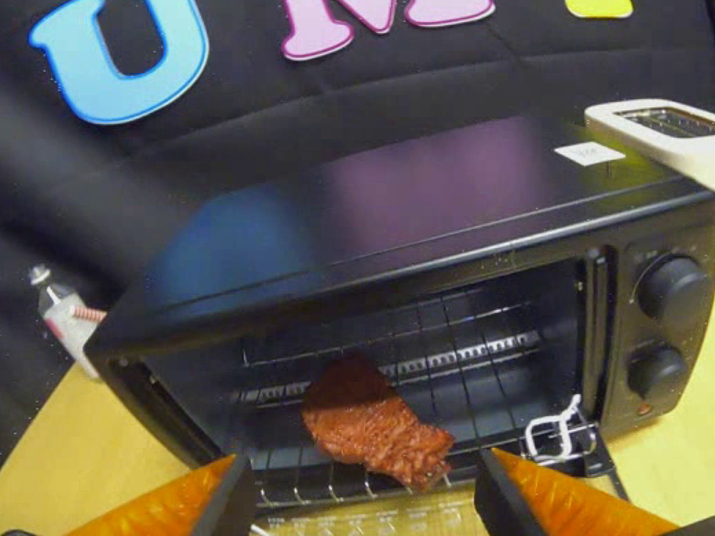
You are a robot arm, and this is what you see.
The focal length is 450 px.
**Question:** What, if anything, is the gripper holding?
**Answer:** Nothing

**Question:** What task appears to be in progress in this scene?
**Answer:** Placing food in or removing it from a toaster oven

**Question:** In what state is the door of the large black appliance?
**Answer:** Open

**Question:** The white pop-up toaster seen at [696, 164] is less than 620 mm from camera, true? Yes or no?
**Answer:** yes

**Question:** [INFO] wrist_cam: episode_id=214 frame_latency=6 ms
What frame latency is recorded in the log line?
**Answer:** 6 ms

